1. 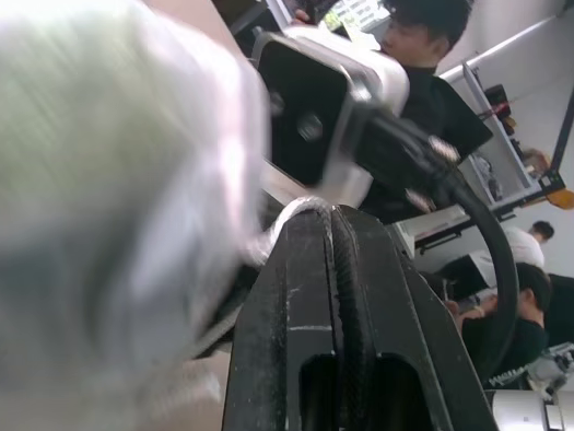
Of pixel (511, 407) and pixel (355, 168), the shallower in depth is pixel (355, 168).
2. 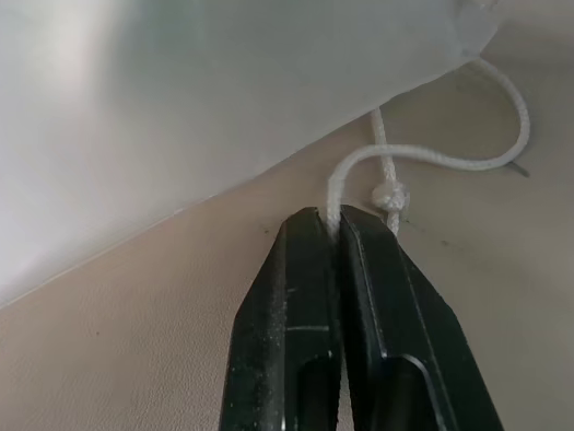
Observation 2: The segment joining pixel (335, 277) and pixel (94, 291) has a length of 62 mm.
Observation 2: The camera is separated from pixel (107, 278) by 103 mm.
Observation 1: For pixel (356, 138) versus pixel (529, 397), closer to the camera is pixel (356, 138).
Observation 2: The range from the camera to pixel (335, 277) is 72 mm.
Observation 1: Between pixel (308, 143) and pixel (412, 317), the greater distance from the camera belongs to pixel (308, 143).
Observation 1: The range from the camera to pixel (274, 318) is 65 mm.
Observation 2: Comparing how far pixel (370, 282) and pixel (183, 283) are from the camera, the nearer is pixel (370, 282).
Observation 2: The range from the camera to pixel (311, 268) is 72 mm.
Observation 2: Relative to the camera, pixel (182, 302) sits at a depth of 98 mm.
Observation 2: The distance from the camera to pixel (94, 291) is 102 mm.
